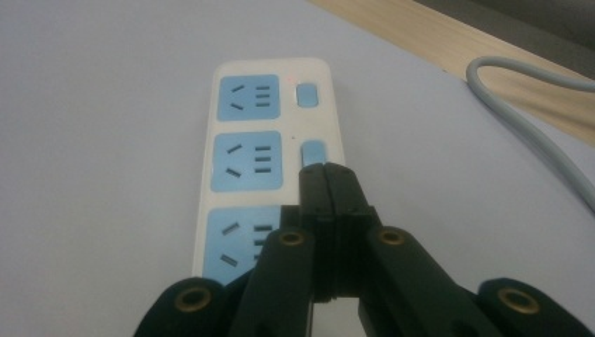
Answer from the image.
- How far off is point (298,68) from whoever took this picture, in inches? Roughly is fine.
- 7 in.
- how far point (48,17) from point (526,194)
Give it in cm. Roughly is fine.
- 39 cm.
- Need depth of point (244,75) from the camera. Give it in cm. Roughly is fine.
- 19 cm.
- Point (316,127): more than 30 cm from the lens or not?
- No.
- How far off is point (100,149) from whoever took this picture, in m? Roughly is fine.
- 0.19 m.
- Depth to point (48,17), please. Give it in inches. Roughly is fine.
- 10 in.
